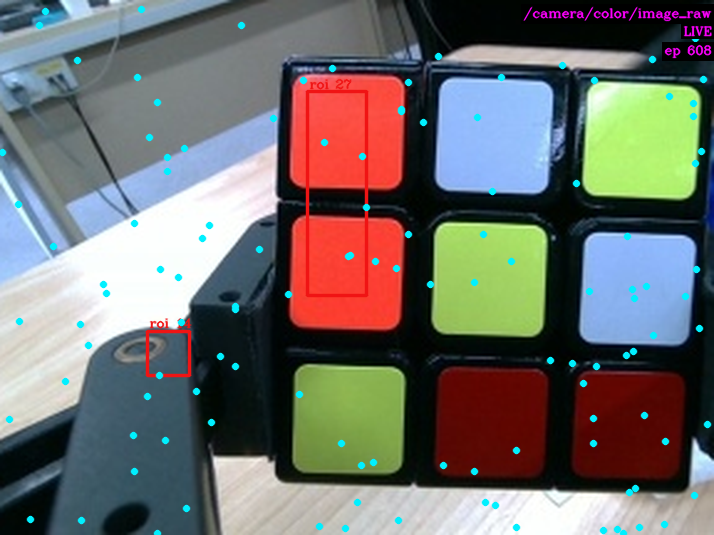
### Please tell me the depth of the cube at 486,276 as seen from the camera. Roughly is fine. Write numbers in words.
Eight centimetres

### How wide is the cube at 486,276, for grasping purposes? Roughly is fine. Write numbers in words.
Six centimetres

